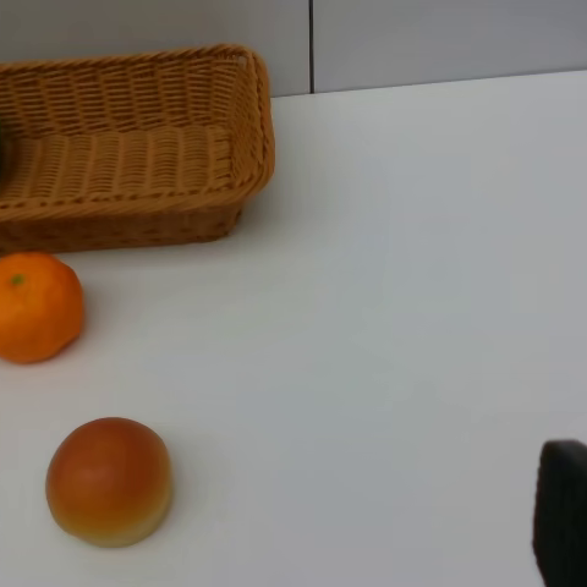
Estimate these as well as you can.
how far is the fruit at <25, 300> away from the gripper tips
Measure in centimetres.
Approximately 36 centimetres.
